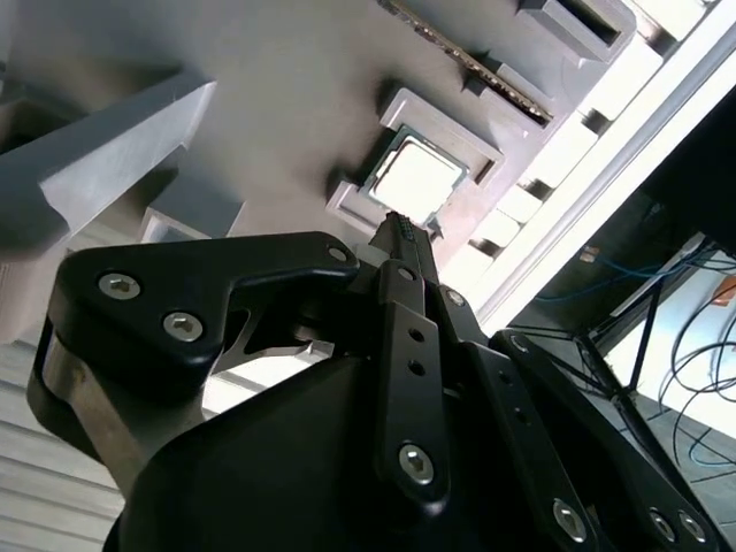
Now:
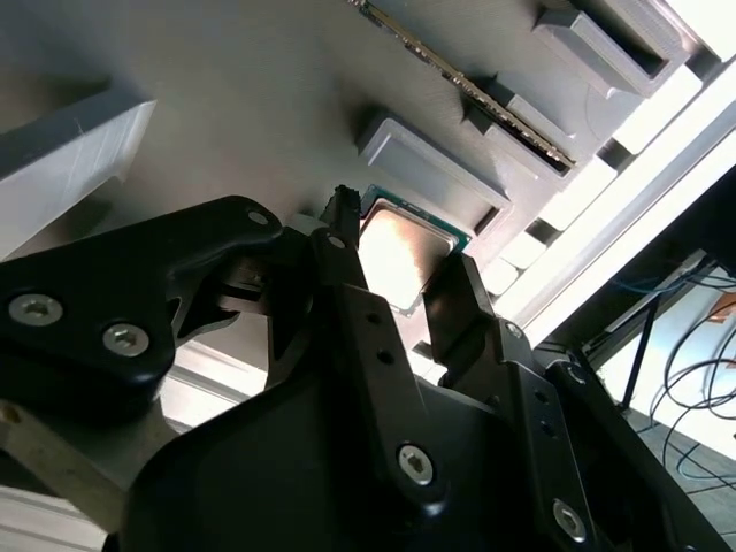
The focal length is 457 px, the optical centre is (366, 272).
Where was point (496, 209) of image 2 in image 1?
[492, 162]
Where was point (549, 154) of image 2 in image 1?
[531, 110]
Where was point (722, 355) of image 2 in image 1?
[728, 338]
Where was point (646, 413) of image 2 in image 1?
[655, 398]
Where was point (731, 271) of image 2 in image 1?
[730, 252]
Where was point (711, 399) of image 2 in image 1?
[718, 382]
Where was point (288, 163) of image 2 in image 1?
[322, 130]
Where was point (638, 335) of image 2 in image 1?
[643, 320]
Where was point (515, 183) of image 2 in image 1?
[507, 140]
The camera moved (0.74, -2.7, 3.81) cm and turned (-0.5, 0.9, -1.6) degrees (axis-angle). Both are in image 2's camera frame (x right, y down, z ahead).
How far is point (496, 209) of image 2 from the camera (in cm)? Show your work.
In image 1: (492, 162)
Lens distortion: small
Without the rotation = (492, 162) rotated by (0.5, -0.9, 1.6) degrees = (488, 162)
Shift in y = 162 - 209 = -47 px
Pixels from centre = 162 - 272 = -110 px
Depth = (focal length * move down - pixels from centre * move ahead) / shift = (457 * (-2.7) - (-110) * 3.81) / (-47) = (-1233.9 - (-419.1)) / (-47) = -814.8 / (-47) = 17.3 cm
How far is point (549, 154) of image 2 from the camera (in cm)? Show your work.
In image 1: (531, 110)
Lens distortion: small
Without the rotation = (531, 110) rotated by (0.5, -0.9, 1.6) degrees = (528, 111)
Shift in y = 111 - 154 = -43 px
Pixels from centre = 111 - 272 = -161 px
Depth = (focal length * move down - pixels from centre * move ahead) / shift = (457 * (-2.7) - (-161) * 3.81) / (-43) = (-1233.9 - (-613.41)) / (-43) = -620.49 / (-43) = 14.4 cm
